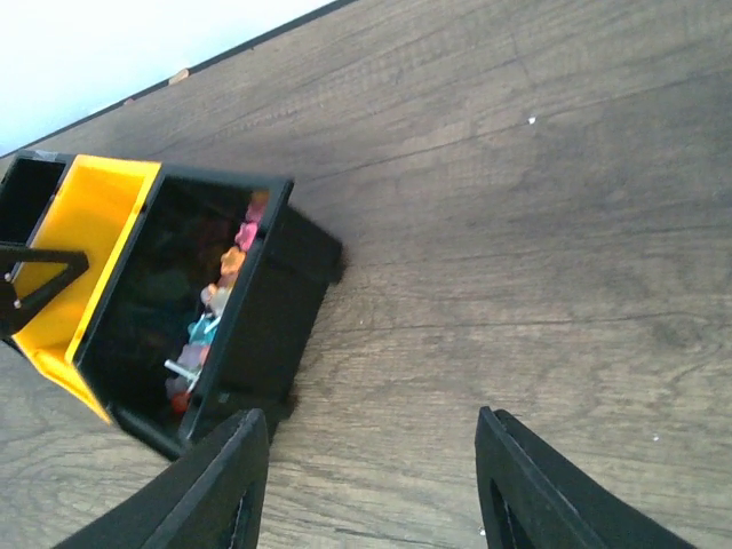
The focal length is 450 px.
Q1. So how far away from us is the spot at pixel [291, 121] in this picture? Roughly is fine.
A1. It's about 0.37 meters away.

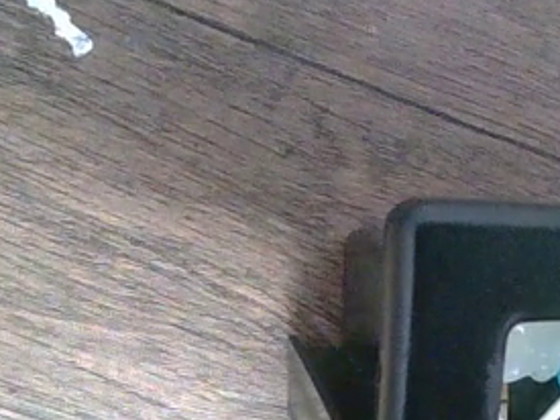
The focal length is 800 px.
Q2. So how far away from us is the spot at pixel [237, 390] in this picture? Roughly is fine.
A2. It's about 0.14 meters away.

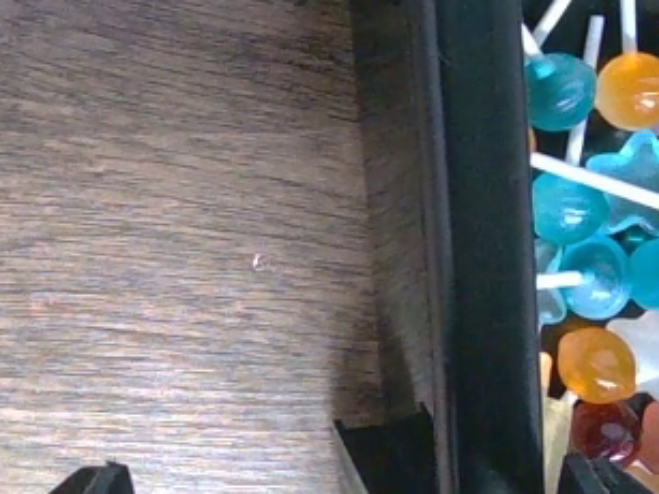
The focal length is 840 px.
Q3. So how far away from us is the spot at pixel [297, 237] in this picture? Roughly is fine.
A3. It's about 0.16 meters away.

